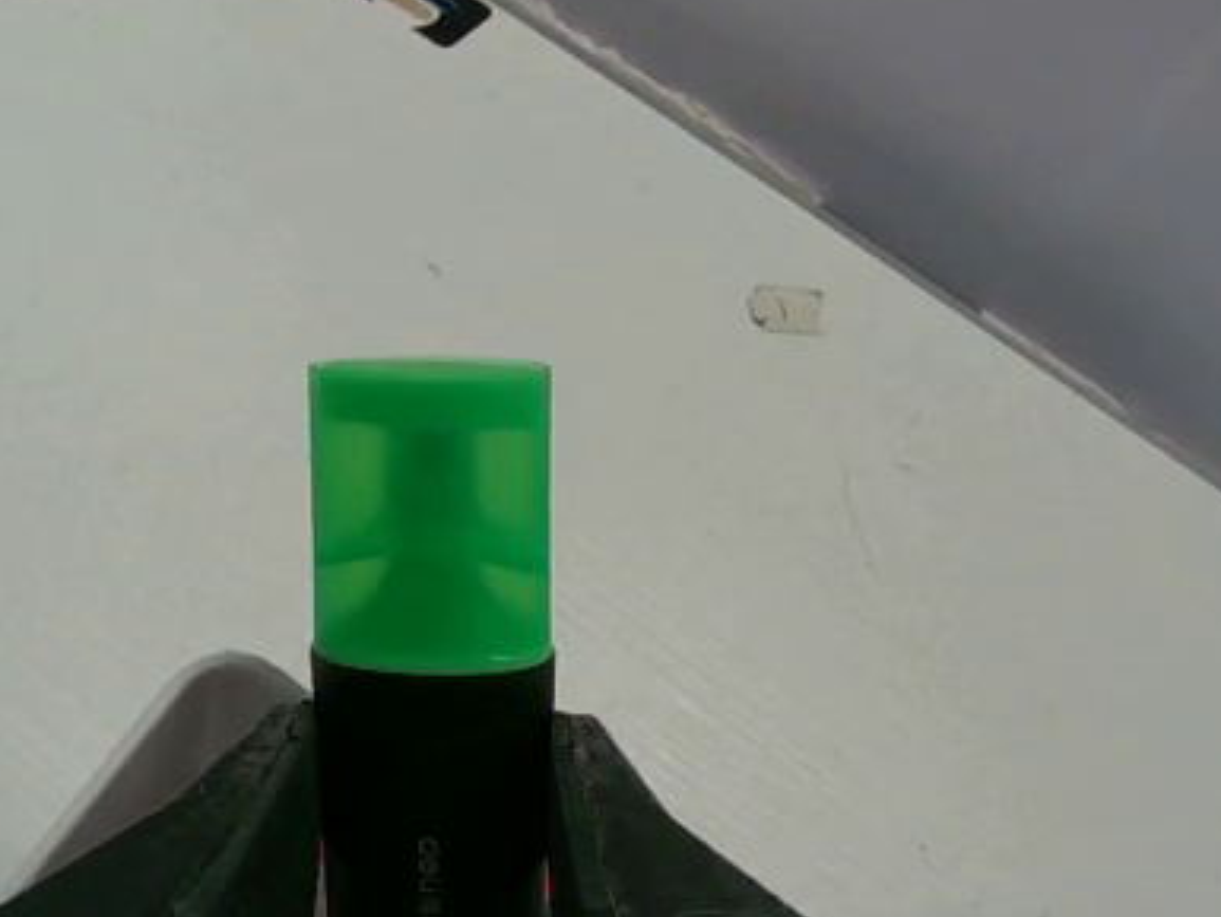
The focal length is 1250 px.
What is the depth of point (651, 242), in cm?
42.3
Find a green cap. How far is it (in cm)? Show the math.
Position in the image: (432, 518)
Edges: (429, 360), (429, 671)
Apparent span = 671 - 360 = 311 px
Actual span ≈ 3.1 cm
Distance = focal length × actual span / apparent span = 1250 × 3.1 / 311 = 12.5 cm
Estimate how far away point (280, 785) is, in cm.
12.1
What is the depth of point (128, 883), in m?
0.092
